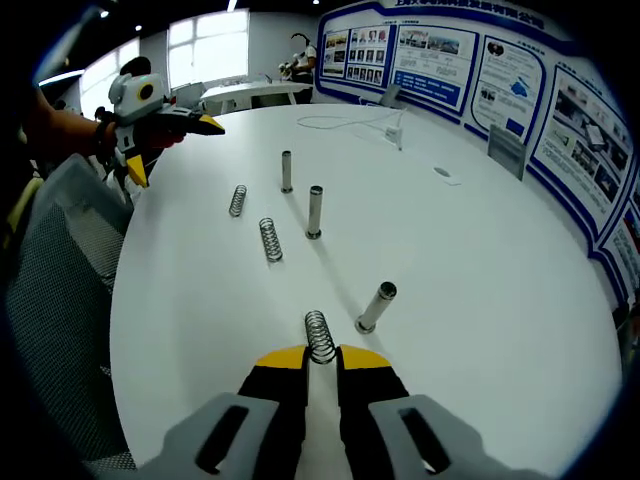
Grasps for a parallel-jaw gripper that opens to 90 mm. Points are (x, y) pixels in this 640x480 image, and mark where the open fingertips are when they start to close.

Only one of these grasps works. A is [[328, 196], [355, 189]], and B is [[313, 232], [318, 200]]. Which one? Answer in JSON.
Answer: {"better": "B", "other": "misses"}

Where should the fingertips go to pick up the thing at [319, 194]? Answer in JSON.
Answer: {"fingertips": [[290, 209], [340, 220]]}

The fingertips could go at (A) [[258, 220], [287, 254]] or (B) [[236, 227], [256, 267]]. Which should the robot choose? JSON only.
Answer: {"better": "A", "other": "misses"}

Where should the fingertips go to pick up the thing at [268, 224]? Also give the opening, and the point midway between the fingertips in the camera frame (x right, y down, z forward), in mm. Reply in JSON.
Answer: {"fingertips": [[257, 214], [291, 262]], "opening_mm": 83, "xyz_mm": [-54, -11, 217]}

